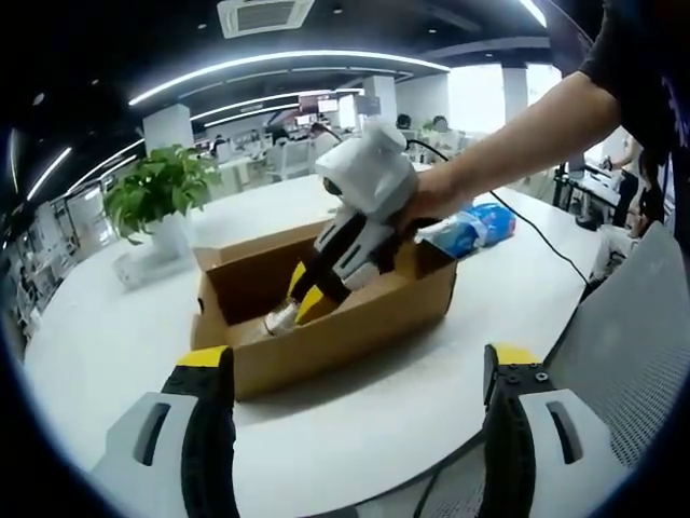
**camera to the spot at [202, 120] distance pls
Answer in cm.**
That's 448.0 cm.

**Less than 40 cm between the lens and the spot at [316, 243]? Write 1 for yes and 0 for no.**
1

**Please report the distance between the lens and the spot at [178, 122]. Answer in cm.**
Maybe 345.6 cm.

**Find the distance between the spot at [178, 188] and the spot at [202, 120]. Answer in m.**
It's about 6.545 m.

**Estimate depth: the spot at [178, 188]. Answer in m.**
It's 0.395 m away.

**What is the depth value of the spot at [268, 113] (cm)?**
The spot at [268, 113] sits about 524.8 cm away.

